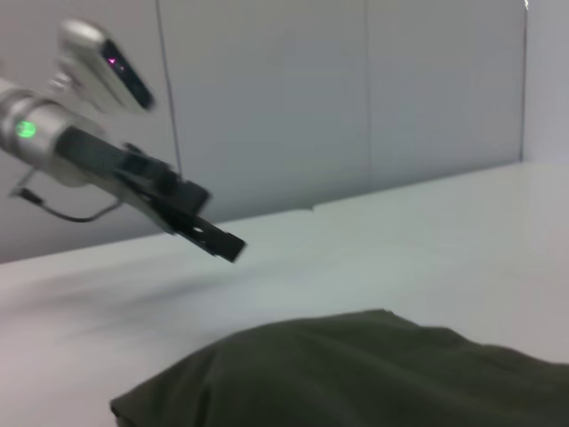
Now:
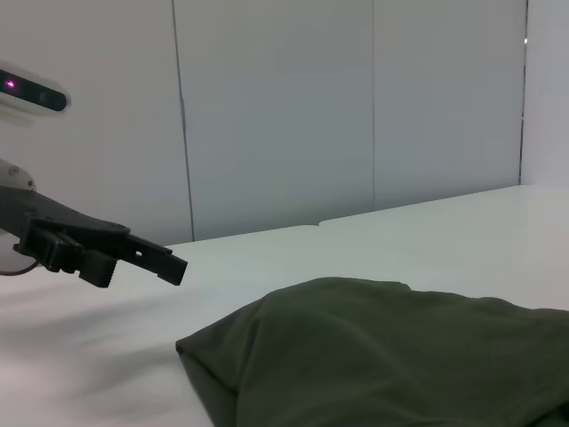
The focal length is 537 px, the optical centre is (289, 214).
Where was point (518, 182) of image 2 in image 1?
[520, 159]
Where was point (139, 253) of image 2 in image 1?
moved
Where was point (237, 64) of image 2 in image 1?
[225, 48]
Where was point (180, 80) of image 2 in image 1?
[165, 67]
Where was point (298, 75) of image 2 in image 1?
[288, 57]
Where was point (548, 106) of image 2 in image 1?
[549, 81]
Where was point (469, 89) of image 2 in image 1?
[467, 65]
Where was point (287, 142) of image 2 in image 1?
[279, 127]
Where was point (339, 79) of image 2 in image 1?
[331, 60]
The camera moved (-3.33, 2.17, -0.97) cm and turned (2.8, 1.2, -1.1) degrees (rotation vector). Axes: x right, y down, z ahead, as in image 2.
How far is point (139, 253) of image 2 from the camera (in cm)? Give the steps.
Match in image 1: it moved, so can't triangulate
Depth by eye ≈ 51.7 cm
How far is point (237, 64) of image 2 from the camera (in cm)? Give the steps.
Match in image 1: (225, 48)
Lens distortion: small
Without the rotation = (225, 48) rotated by (-2.8, -1.2, 1.1) degrees = (217, 75)
Parallax in x = 217 - 237 = -20 px
Pixels from centre = 217 - 289 = -72 px
Depth = (focal length · move right - pixels from centre · move ahead) / parallax = (537 · (-3.33) - (-72) · (-0.97)) / (-20) = (-1788.21 - 69.84) / (-20) = -1858.05 / (-20) = 92.9 cm
